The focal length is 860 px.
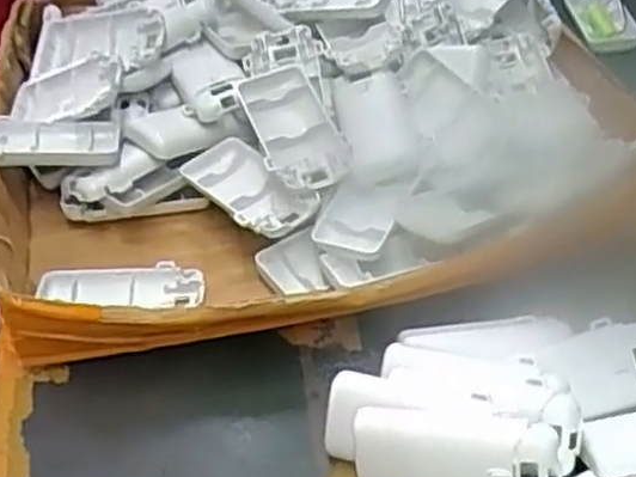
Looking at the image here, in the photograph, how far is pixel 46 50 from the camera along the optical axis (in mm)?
604

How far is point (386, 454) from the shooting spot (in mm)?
399

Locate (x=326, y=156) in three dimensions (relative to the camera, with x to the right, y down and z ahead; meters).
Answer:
(0.005, -0.049, 0.515)

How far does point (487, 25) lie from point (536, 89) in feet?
0.199

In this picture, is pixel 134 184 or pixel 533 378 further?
pixel 134 184

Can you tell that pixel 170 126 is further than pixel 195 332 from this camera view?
Yes

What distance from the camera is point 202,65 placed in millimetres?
588

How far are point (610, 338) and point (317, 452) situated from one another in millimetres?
164

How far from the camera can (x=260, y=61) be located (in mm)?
569

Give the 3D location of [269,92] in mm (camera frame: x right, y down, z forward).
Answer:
(-31, -92, 546)

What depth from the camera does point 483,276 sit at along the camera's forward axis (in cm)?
47.8

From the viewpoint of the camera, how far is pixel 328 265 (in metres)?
0.497

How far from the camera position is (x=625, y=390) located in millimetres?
435

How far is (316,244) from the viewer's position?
19.49 inches

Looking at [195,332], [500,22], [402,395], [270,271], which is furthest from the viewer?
[500,22]

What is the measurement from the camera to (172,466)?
1.430 feet

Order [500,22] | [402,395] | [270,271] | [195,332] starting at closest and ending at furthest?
[402,395]
[195,332]
[270,271]
[500,22]

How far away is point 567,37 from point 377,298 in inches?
10.42

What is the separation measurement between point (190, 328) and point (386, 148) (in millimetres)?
164

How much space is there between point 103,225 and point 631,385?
1.081 ft

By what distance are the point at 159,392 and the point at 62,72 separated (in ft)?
0.758

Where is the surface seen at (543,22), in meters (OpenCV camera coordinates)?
(0.157, -0.150, 0.600)

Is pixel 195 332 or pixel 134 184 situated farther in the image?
pixel 134 184
